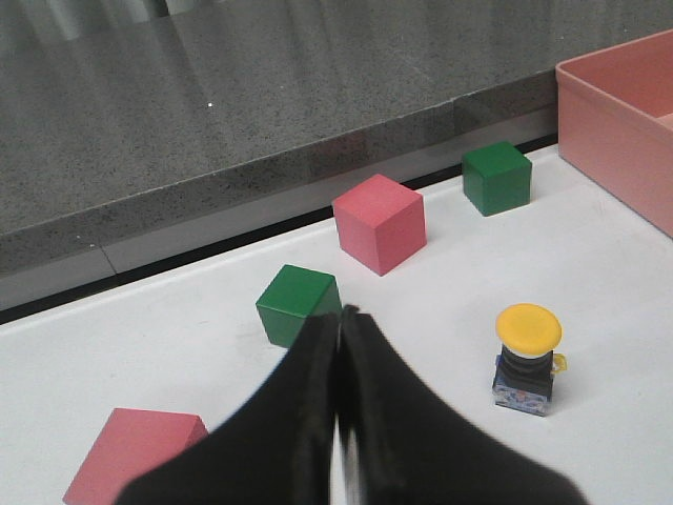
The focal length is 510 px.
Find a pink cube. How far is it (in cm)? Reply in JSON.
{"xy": [380, 216], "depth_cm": 45.4}
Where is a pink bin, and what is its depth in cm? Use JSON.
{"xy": [623, 149], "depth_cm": 47.0}
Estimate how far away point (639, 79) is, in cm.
54.3
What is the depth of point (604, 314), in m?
0.41
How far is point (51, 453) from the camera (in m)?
0.39
